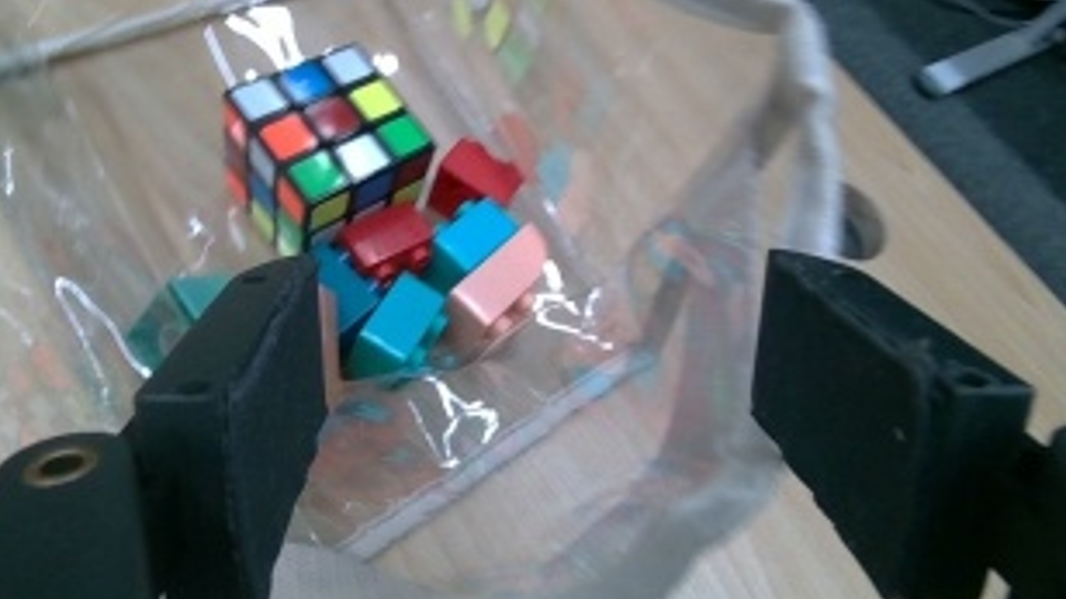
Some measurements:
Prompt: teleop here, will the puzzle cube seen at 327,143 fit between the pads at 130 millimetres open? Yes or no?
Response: Yes.

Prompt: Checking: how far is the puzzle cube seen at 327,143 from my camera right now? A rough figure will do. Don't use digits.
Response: Two hundred sixty-four millimetres.

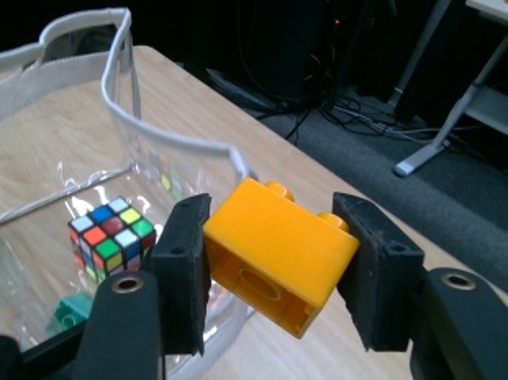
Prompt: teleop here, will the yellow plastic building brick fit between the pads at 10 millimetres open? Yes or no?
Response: No.

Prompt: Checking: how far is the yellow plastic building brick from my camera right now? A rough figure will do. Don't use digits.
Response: Eighty-two millimetres.

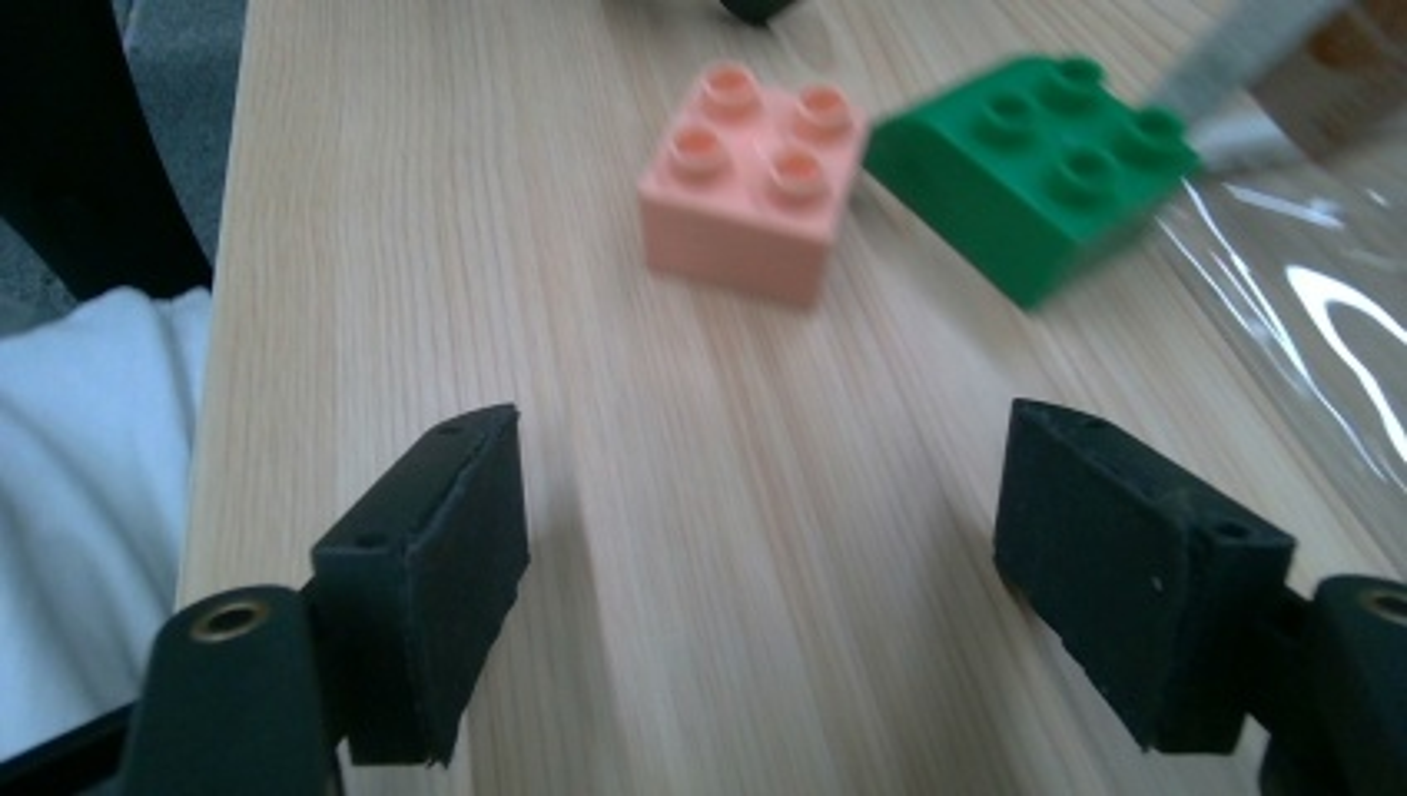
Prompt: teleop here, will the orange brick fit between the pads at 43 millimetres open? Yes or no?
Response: Yes.

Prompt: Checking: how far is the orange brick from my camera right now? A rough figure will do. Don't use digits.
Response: One hundred thirteen millimetres.

